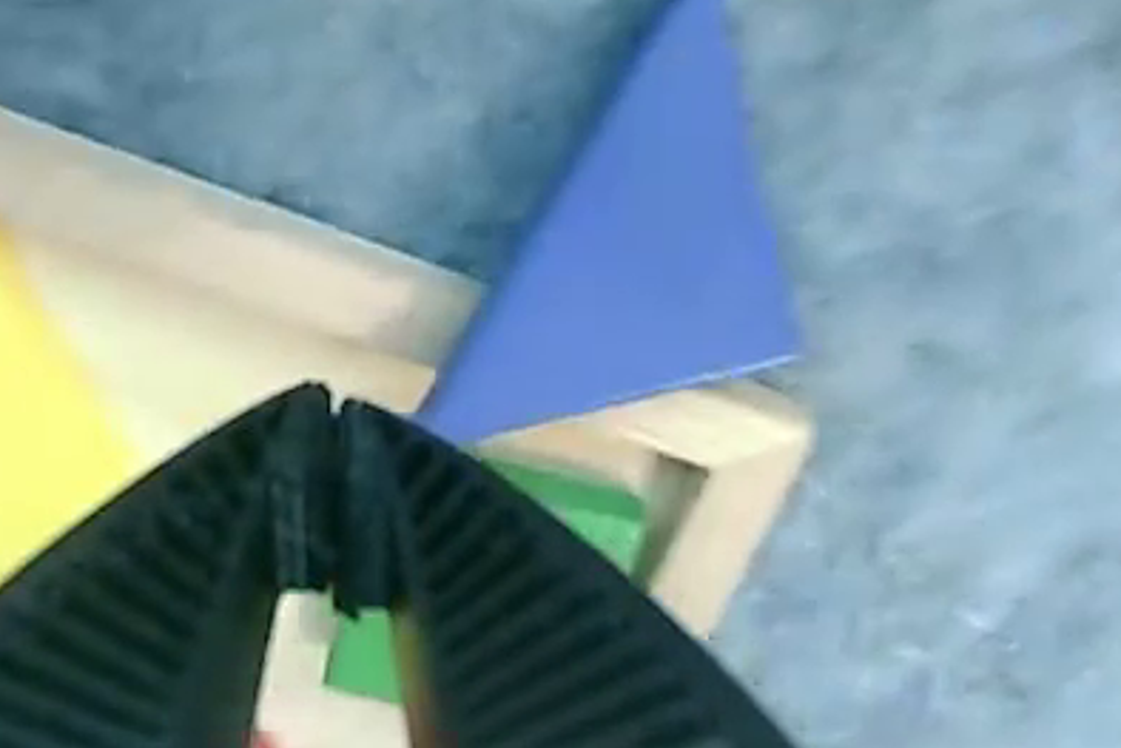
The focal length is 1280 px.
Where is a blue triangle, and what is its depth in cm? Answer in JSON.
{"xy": [647, 285], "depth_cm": 15.1}
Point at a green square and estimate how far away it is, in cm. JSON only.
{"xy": [601, 513], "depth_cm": 16.1}
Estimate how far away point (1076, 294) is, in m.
0.156
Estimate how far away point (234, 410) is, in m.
0.169
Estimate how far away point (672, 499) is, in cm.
16.3
